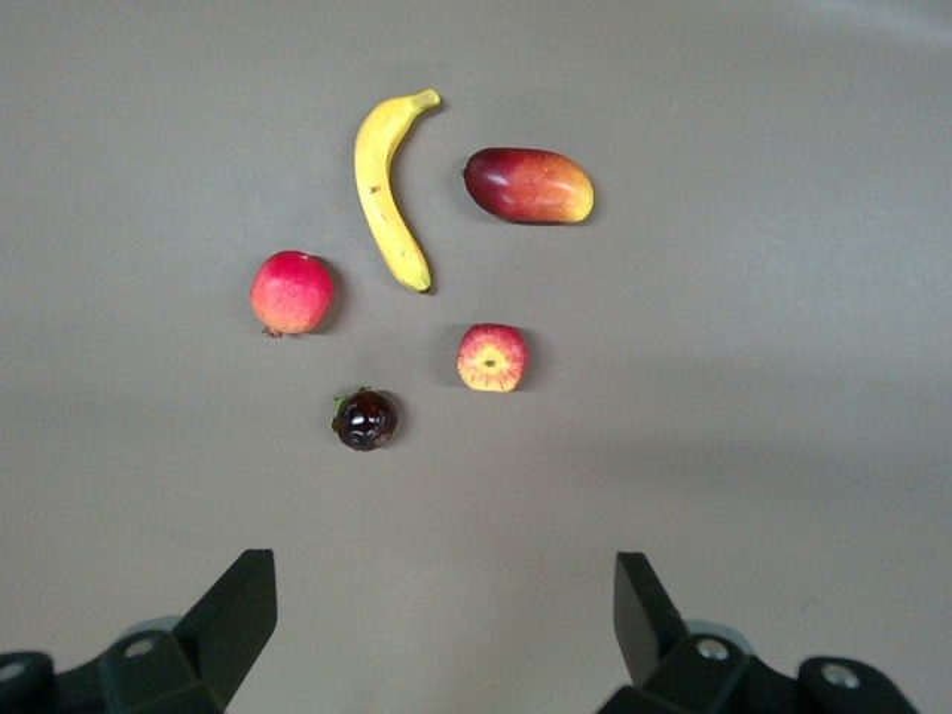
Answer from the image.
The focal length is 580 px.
Prompt: Must the jaws be moved left so they line up with the apple at [491, 360]? Answer in JSON.
Response: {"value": false}

Prompt: Along the approach direction, how far must the gripper still advance to reach the apple at [491, 360] (cm)? Answer in JSON.
Response: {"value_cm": 37.0}

Prompt: Should you shift left or right to be lined up with the dark round fruit? Answer in JSON.
Response: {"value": "left"}

Prompt: would 80cm of forward travel leave the gripper short of the dark round fruit
Answer in JSON.
Response: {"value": false}

